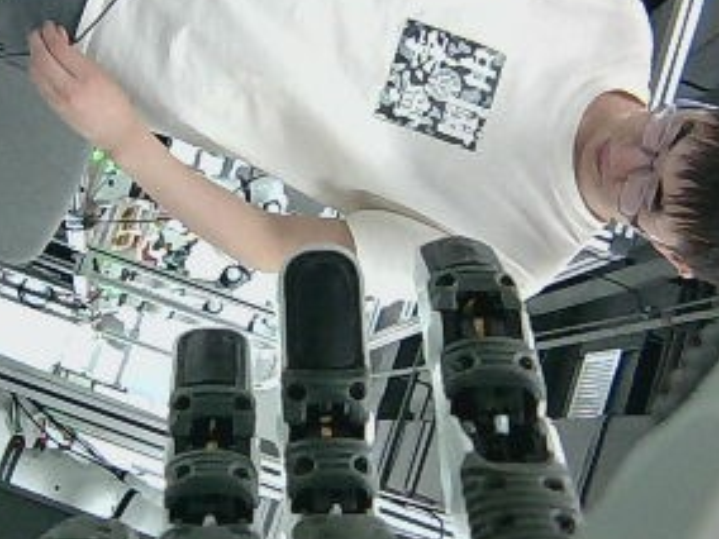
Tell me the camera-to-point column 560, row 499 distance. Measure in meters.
0.18 m
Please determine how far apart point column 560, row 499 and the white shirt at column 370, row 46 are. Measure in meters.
1.15 m
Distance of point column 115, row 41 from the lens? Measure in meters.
1.32 m
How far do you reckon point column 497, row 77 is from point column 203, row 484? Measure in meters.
1.14 m
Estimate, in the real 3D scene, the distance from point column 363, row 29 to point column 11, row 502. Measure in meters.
0.86 m
